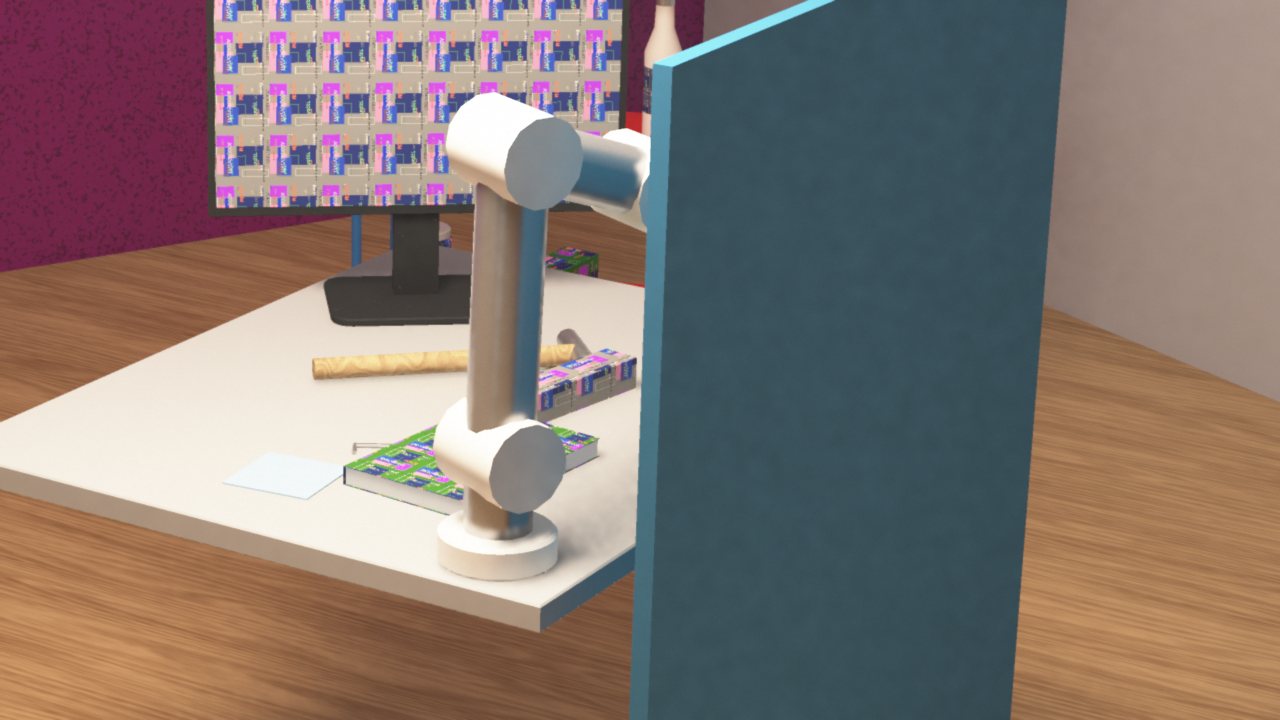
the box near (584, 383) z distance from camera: 3.64 m
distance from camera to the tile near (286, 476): 3.42 m
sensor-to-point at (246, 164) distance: 3.88 m
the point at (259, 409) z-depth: 3.61 m
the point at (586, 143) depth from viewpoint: 3.14 m
